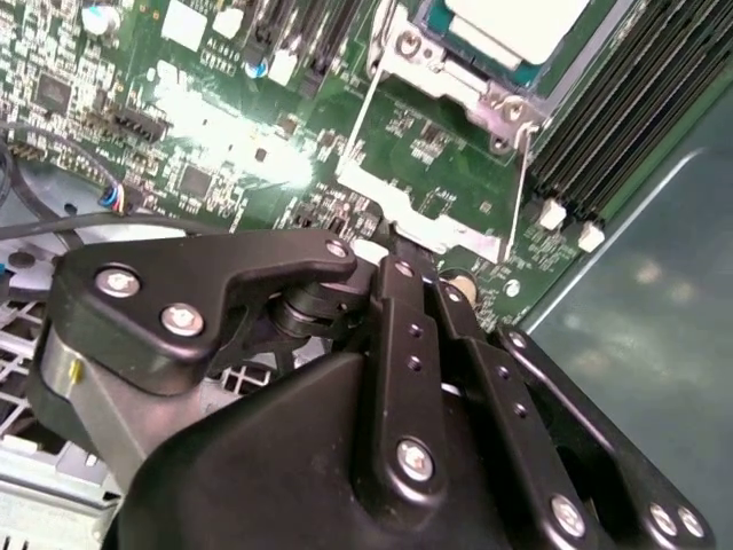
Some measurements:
Give the depth of pixel <257, 225> relative to the camera.
197 mm

How far from the camera would you say pixel <577, 73> is?
165 mm

Find the depth of pixel <108, 127>.
175 mm

Range to pixel <392, 25>?
155 mm

What's the camera depth reading for pixel <718, 355>?
135 mm

